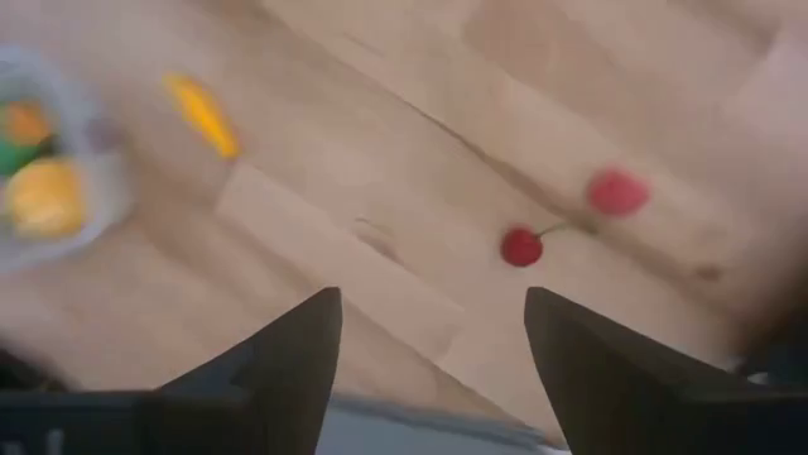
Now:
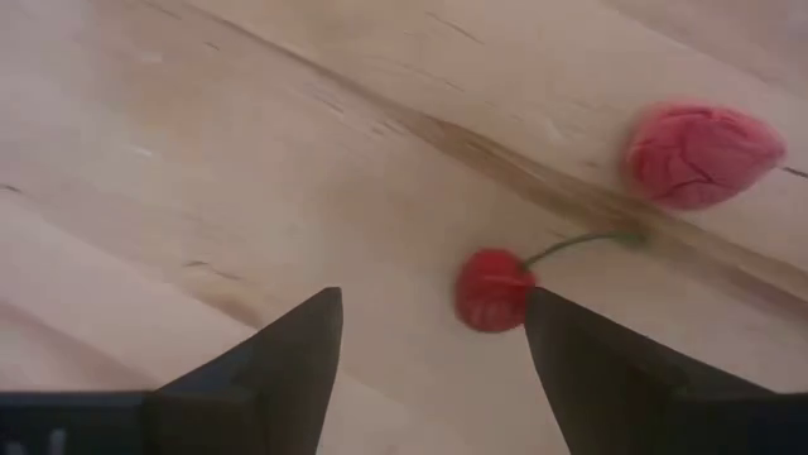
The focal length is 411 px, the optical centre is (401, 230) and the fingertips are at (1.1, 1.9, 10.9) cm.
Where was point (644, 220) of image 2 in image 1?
[594, 220]
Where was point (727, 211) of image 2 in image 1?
[632, 221]
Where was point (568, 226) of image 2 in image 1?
[556, 218]
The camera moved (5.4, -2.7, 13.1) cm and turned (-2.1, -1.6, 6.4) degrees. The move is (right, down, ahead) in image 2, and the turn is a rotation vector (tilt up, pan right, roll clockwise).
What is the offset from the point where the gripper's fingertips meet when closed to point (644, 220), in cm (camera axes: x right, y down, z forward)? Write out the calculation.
Same point in image 1: (594, 220)
Lens distortion: small, but there's too little parallax to triangulate reliably
Estimated depth ≈ 12.3 cm
Right of the camera = (x − centre x) × depth / focal length = (644 − 401) × 12.3 / 411 = 7.3 cm
Down from the camera = (y − centre y) × depth / focal length = (220 − 230) × 12.3 / 411 = -0.3 cm
Offset = (right, down, depth) − fingertips = (7.3, -0.3, 12.3) − (1.1, 1.9, 10.9) = (6.2, -2.2, 1.4) cm
Between the fingers? no
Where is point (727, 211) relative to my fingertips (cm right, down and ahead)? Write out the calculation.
Same point in image 1: (632, 221)
Lens distortion: small
Without the rotation = (632, 221) rotated by (2.1, 1.6, -6.4) degrees = (645, 179)
Parallax in x = 645 − 727 = -82 px
Pixels from centre = 645 − 401 = 244 px
Depth = (focal length × move right − pixels from centre × move ahead) / parallax = (411 × 5.4 − 244 × 13.1) / (-82) = (2219.4 − 3196.4) / (-82) = -977 / (-82) = 11.9 cm
Right of the camera ≈ 9.6 cm
Down from the camera ≈ -0.6 cm
Offset = (right, down, depth) − fingertips = (9.6, -0.6, 11.9) − (1.1, 1.9, 10.9) = (8.5, -2.5, 1.0) cm
Between the fingers? no
